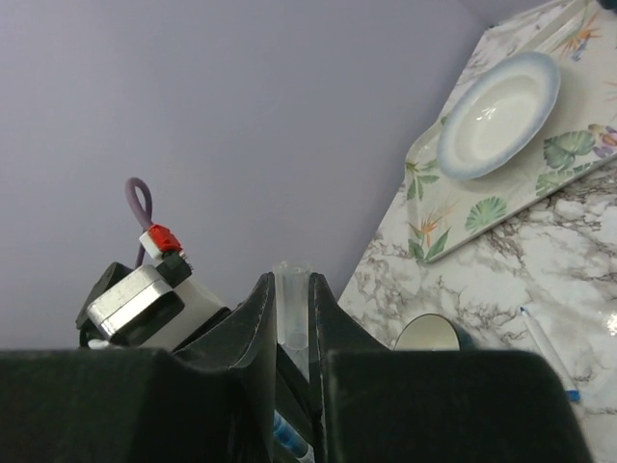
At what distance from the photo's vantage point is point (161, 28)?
64.1 centimetres

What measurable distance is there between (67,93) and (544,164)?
2.423 feet

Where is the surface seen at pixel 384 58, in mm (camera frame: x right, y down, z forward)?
(148, -354, 760)

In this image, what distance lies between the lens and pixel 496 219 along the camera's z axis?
20.63 inches

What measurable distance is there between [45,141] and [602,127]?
0.817 m

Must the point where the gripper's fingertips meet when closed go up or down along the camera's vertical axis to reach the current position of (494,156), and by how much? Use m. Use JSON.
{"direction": "up", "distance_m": 0.129}

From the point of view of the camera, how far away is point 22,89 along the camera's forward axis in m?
0.604

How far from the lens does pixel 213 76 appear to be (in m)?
0.683

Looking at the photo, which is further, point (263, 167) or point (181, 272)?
point (263, 167)

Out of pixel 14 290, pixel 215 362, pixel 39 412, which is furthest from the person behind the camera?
pixel 14 290

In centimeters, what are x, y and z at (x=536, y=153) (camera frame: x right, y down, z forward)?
(30.9, -10.9, 51.3)

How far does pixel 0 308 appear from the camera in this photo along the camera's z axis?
26.62 inches

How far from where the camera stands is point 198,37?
26.03 inches

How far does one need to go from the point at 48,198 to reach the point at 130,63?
27.4cm

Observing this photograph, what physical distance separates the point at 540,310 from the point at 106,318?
43.3 centimetres

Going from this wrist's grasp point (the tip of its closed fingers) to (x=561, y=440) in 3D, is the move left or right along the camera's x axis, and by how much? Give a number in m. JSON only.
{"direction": "right", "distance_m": 0.026}

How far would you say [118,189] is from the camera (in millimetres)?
684

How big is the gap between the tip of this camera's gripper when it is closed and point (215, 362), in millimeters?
81

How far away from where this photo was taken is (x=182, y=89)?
26.54 inches

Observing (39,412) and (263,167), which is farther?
(263,167)

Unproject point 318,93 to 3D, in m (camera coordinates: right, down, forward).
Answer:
(0.015, -0.275, 0.741)

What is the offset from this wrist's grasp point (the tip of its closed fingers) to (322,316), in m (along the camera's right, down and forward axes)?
(0.009, 0.002, -0.051)

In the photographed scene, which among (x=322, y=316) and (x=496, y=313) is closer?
(x=322, y=316)

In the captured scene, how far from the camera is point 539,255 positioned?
45.5cm

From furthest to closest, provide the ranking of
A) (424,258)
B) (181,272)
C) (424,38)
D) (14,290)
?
1. (424,38)
2. (14,290)
3. (424,258)
4. (181,272)

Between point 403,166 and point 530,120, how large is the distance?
33.1cm

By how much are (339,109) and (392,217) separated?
0.244 metres
